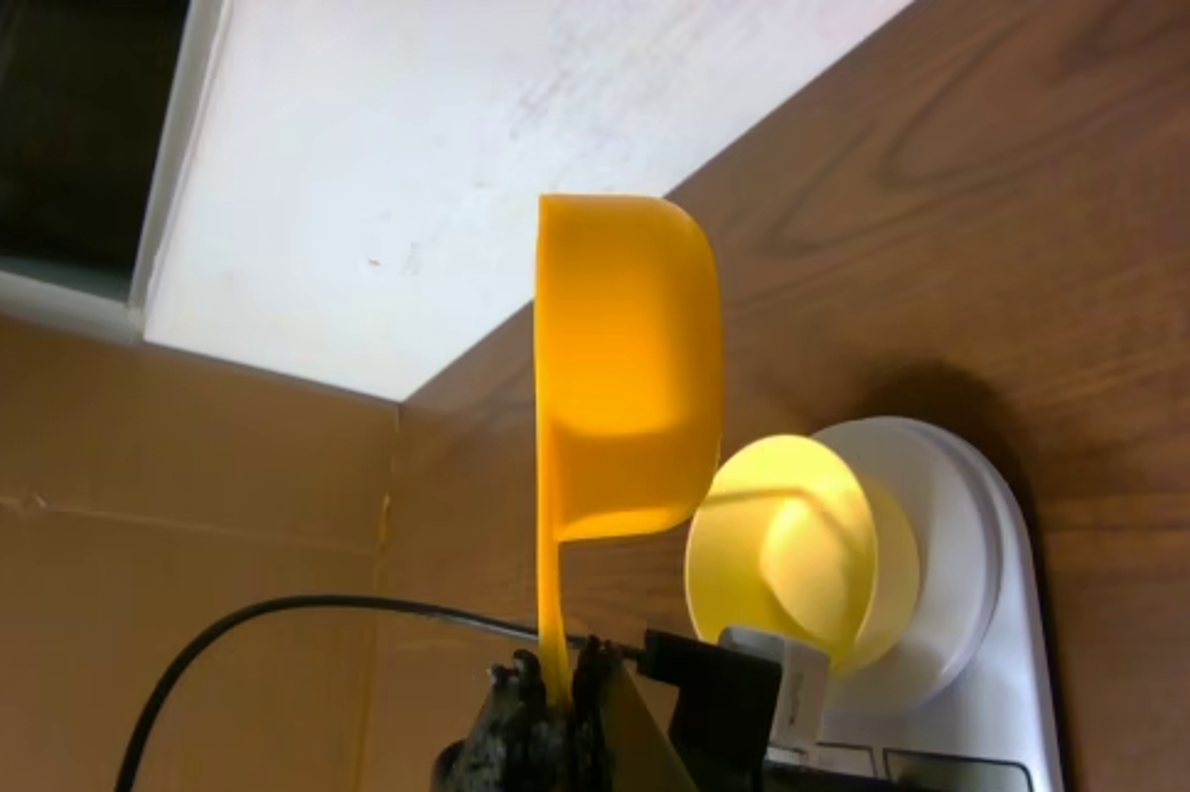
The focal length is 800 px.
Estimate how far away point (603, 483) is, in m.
0.106
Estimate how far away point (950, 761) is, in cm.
33.9
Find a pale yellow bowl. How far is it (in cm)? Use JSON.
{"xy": [802, 557], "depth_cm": 40.3}
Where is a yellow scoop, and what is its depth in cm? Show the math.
Location: (628, 308)
Opposite edges: (539, 448), (719, 448)
Apparent span = 719 − 539 = 180 px
Physical span ≈ 2.5 cm
Depth = focal length × physical span ÷ apparent span = 800 × 2.5 ÷ 180 = 11.1 cm
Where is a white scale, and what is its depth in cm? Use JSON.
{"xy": [937, 721], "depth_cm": 34.6}
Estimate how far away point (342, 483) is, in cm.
107.7
